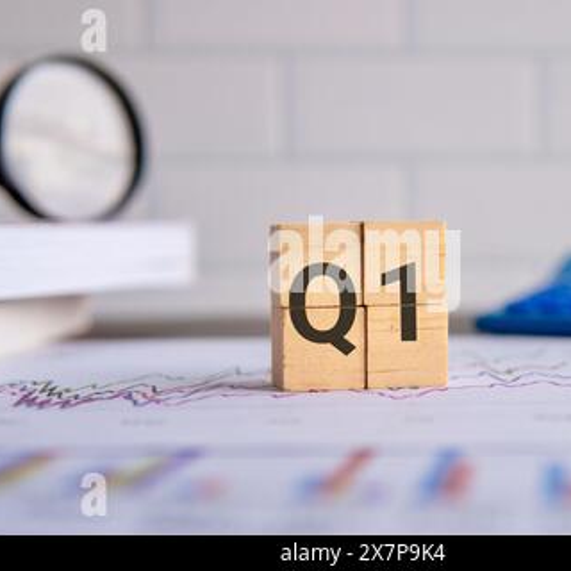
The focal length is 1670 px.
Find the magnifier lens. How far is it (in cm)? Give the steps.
Position in the image: (68, 141)
Edge pixels: (43, 63), (91, 216)
Span in pixels = √((91 − 43)² + (216 − 63)²) = 160 px
Actual span ≈ 7.7 cm
Depth = focal length × actual span ÷ span in pixels = 1670 × 7.7 ÷ 160 = 80.4 cm
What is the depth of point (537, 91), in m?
0.970
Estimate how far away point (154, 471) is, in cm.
44.0
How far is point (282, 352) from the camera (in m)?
0.544
